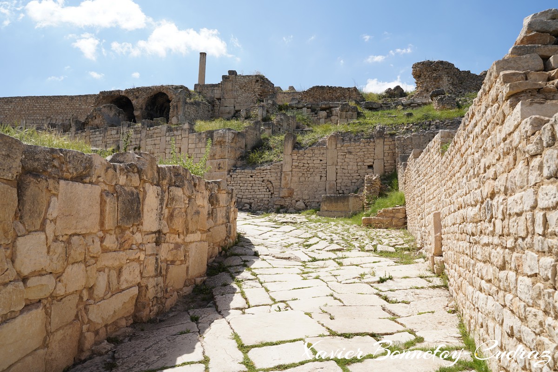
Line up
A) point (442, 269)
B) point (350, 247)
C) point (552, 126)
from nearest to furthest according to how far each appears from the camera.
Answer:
point (552, 126) < point (442, 269) < point (350, 247)

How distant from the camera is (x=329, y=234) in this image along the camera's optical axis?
9.34m

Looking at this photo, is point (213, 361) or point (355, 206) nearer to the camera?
point (213, 361)

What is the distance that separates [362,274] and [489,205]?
322 centimetres

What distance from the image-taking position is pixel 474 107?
3598mm

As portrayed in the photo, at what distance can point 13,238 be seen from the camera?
2.51 m

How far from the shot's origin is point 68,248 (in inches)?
119

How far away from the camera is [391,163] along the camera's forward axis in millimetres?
13680

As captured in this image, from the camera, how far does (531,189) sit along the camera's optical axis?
2.13 meters

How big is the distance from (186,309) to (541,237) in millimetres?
3858

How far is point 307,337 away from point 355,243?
16.5ft

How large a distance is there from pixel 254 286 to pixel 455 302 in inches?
102

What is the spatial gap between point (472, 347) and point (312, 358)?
1.32 metres

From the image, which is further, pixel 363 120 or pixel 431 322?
pixel 363 120

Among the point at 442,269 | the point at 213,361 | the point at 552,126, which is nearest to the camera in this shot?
the point at 552,126

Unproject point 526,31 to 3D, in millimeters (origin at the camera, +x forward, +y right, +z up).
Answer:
(3064, 1969, 1232)

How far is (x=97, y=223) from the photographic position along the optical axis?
342cm

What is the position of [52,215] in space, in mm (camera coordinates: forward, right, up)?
(2850, -1676, -219)

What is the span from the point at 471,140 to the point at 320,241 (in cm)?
540

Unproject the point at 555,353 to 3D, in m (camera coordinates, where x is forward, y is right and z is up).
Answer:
(1.86, 1.34, -0.81)

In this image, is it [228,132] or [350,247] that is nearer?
[350,247]

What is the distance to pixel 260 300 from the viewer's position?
4805 mm

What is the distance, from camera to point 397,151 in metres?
13.5
